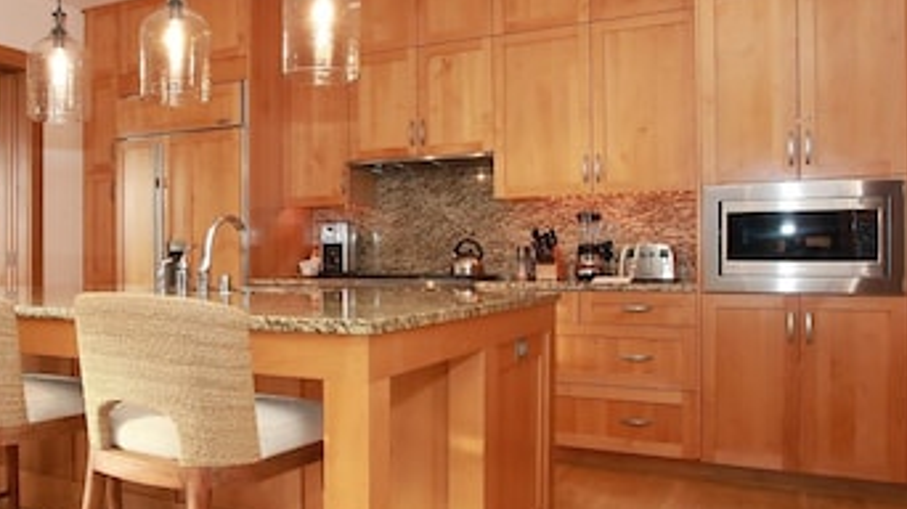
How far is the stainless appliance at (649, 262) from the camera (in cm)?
405.1
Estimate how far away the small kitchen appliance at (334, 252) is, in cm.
494.9
